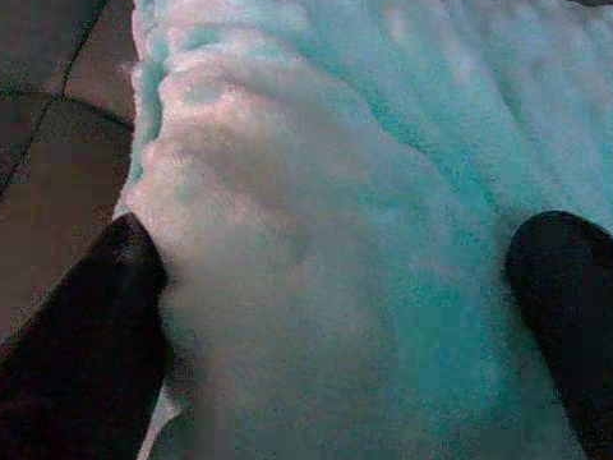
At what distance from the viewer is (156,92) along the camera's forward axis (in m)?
0.111

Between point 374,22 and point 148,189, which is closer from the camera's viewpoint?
point 148,189

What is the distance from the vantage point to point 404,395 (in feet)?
0.256

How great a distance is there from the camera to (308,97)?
93 millimetres

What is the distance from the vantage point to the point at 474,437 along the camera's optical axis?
83mm

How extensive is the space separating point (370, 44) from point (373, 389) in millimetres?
72

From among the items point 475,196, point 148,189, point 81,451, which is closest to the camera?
point 81,451

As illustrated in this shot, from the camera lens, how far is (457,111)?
109 mm

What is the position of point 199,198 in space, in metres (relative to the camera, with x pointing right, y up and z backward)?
(-0.016, 0.005, -0.080)

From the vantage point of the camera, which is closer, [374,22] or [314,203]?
[314,203]

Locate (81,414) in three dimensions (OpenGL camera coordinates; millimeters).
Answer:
(-27, -22, -63)

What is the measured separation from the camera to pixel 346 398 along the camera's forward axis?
0.244 ft

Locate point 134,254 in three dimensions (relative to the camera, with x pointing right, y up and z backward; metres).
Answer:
(-0.025, -0.004, -0.078)

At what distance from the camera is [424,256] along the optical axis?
0.292 ft

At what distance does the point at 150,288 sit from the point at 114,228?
1.2 centimetres

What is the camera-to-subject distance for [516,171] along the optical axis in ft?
0.345

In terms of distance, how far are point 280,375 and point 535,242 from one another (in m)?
0.051

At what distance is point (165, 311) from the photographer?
8.0 centimetres

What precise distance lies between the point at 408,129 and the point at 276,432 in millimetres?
64

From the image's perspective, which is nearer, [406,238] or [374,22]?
[406,238]

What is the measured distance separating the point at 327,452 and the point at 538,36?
10.8cm

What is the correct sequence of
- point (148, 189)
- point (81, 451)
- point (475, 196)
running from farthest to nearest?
point (475, 196)
point (148, 189)
point (81, 451)

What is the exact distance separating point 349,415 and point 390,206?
0.034 meters
